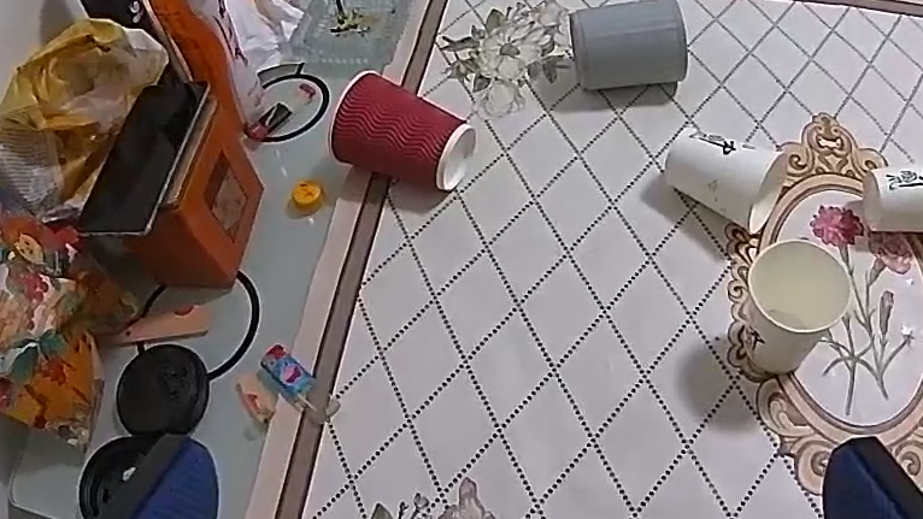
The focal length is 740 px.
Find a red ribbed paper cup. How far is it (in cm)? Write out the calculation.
Position in the image: (398, 134)
Opposite edges: (384, 178), (421, 97)
Apparent size = sqrt((421 - 384)^2 + (178 - 97)^2) = 89 px
Actual size ≈ 7.8 cm
Distance = focal length * actual size / apparent size = 740 * 7.8 / 89 = 64.9 cm
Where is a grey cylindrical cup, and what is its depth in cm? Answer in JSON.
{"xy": [627, 42], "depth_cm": 67.3}
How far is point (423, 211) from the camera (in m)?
0.659
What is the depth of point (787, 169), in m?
0.658
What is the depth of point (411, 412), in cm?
54.7
